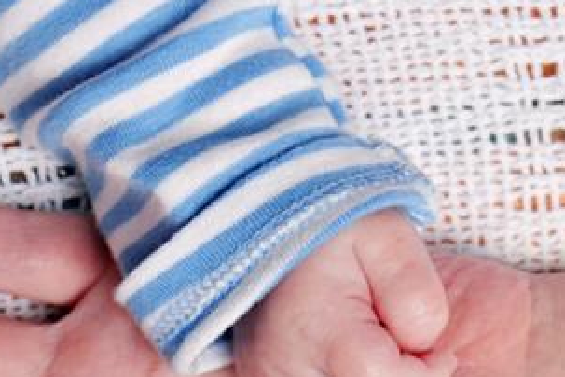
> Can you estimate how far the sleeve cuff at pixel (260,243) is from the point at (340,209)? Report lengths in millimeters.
17 mm
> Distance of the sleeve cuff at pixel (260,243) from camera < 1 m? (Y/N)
Y
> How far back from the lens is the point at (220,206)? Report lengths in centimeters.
39.2 cm
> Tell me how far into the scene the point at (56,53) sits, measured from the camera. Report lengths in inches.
16.0 in
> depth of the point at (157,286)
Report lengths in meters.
0.394 m
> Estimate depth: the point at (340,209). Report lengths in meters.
0.388 m
